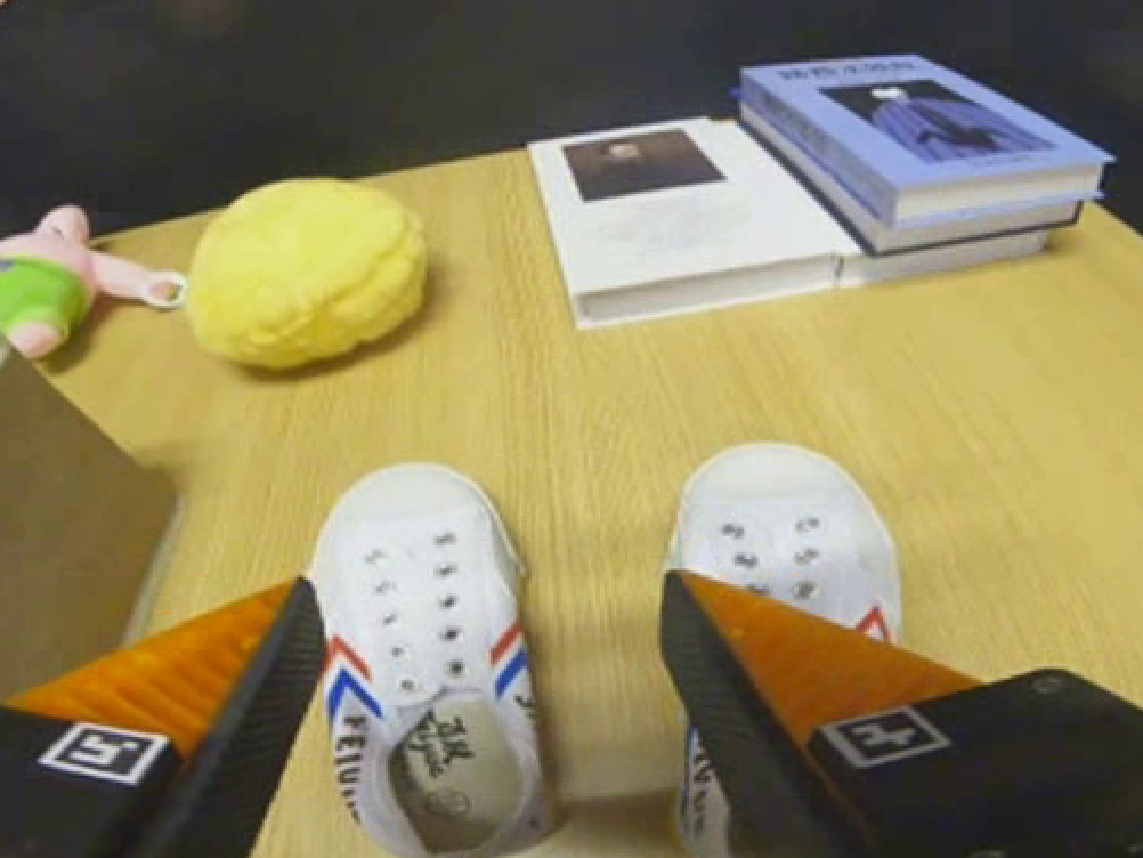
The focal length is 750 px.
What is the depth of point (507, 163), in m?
0.677
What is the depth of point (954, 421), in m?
0.319
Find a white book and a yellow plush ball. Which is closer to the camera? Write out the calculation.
White book: at (692, 231), depth ≈ 46.6 cm
Yellow plush ball: at (306, 272), depth ≈ 40.8 cm
Depths: 40.8 < 46.6
Closer to the camera: yellow plush ball
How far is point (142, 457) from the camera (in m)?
0.421
